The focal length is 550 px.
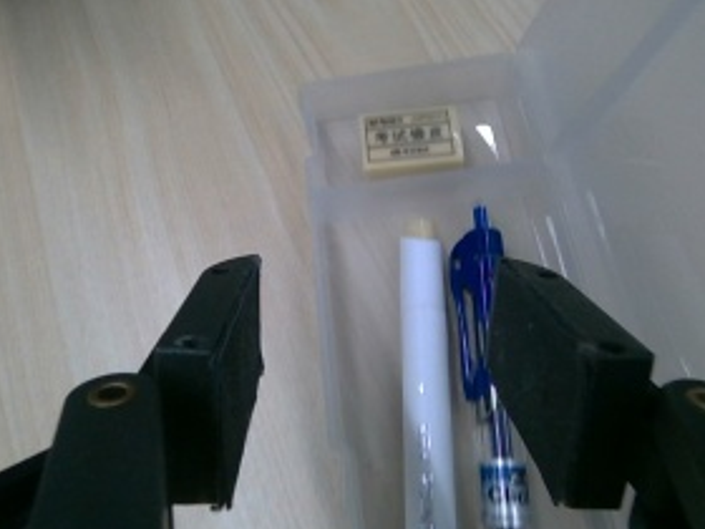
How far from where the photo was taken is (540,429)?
0.08 metres

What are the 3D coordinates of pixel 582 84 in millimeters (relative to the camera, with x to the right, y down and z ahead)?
(63, -50, 153)

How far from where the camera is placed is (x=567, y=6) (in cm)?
15.6

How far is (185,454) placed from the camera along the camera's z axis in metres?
0.07

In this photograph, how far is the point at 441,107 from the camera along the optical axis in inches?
7.77

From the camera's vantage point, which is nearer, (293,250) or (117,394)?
(117,394)

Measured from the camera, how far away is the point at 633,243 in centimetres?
14.0

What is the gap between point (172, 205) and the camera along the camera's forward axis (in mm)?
190

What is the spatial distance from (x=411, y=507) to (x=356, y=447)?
0.072 feet

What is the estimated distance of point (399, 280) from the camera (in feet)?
0.57

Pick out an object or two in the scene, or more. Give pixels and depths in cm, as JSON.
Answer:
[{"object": "white pen", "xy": [429, 381], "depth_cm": 14.8}]

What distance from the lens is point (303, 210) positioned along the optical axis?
186 millimetres

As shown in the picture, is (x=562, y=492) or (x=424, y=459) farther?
(x=424, y=459)

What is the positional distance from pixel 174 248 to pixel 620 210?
13.5 cm

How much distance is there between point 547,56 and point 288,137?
0.09 meters

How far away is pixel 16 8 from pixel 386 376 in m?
0.23

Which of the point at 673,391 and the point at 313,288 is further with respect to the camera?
the point at 313,288

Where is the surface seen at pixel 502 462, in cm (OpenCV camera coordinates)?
(3.7, 4.9, 14.0)
